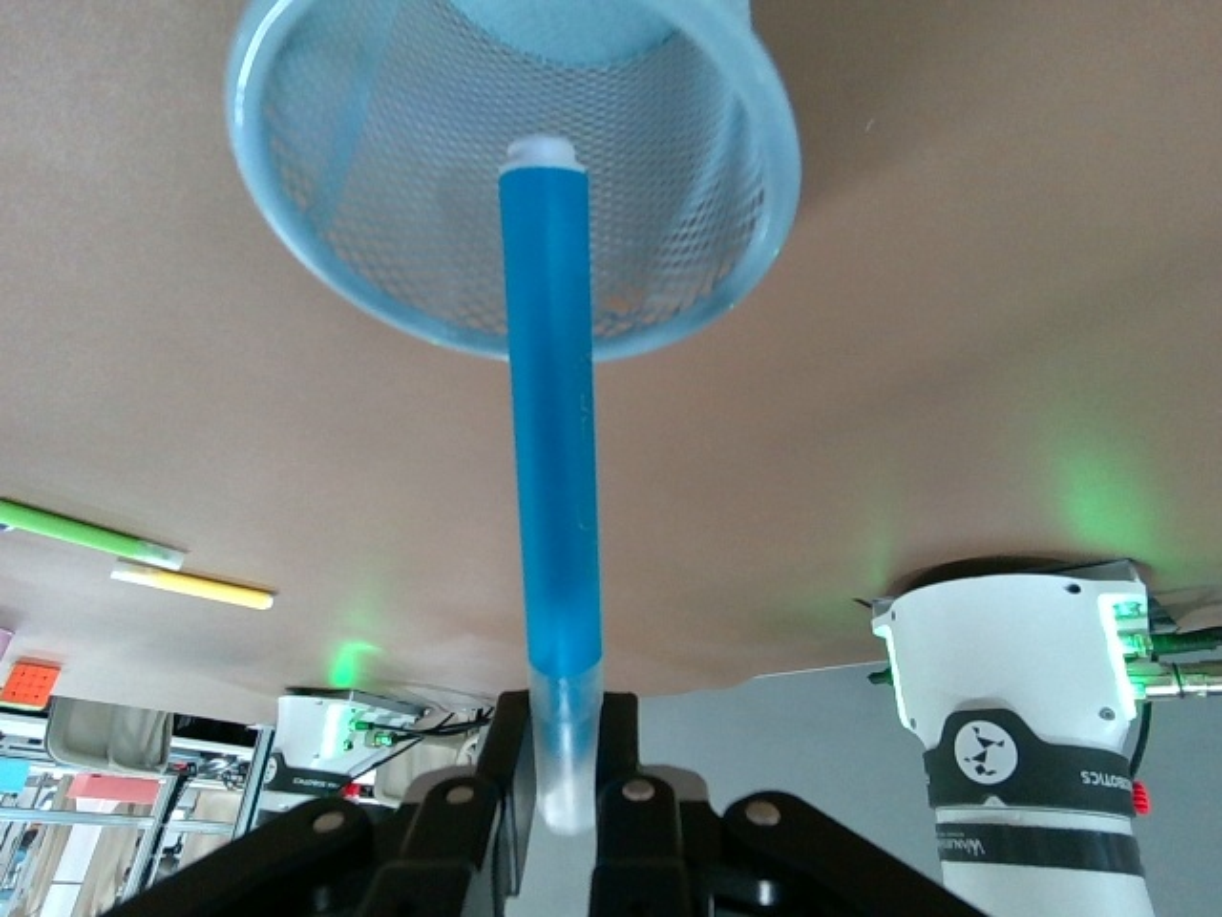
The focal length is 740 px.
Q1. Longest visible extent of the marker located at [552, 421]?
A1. 5 inches

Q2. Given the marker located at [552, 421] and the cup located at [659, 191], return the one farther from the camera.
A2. The cup

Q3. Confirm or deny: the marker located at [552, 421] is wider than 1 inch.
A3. No

